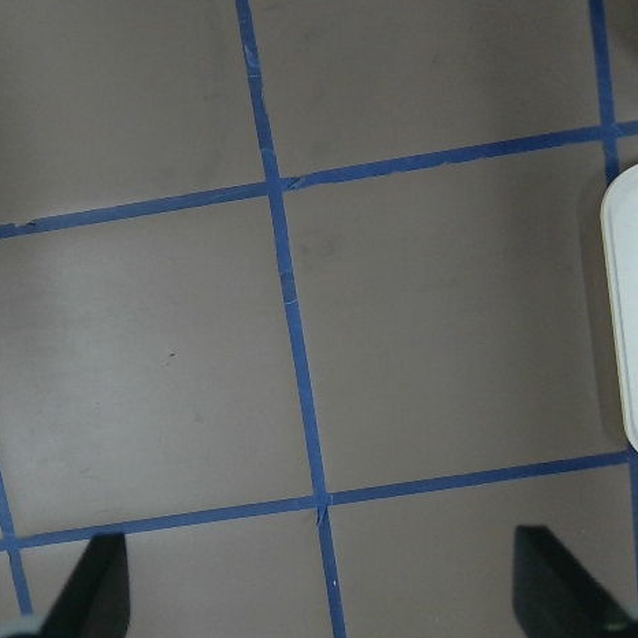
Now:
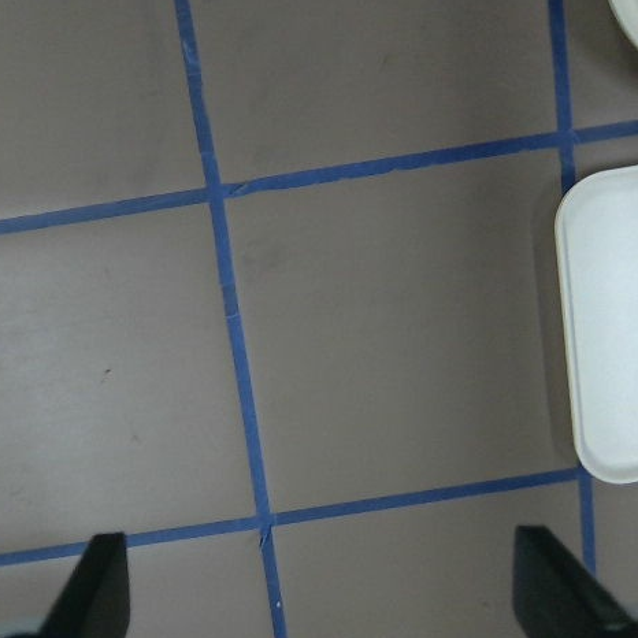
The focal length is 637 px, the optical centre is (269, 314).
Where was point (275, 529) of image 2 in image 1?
[332, 508]
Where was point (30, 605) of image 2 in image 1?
hidden
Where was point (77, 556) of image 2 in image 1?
[140, 533]
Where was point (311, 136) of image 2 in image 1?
[365, 131]
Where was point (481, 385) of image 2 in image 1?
[529, 369]
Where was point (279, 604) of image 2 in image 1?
[336, 582]
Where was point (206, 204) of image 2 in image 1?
[265, 197]
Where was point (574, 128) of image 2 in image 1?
[617, 121]
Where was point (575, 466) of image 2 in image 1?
[626, 448]
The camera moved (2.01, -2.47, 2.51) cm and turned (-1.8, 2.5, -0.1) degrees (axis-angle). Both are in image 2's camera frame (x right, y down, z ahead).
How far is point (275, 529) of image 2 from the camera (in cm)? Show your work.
Match in image 1: (332, 508)
Lens distortion: small
Corrected for the turn = (332, 508) rotated by (1.8, -2.5, 0.1) degrees = (303, 486)
Disparity in y = 486 - 529 = -43 px
Pixels from centre = 486 - 314 = 172 px
Depth = (focal length * move down - pixels from centre * move ahead) / disparity = (637 * (-2.47) - 172 * 2.51) / (-43) = (-1573.39 - 431.72) / (-43) = -2005.11 / (-43) = 46.6 cm
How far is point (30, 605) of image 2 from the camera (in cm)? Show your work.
Match in image 1: hidden, so can't triangulate
Depth by eye ≈ 48.3 cm
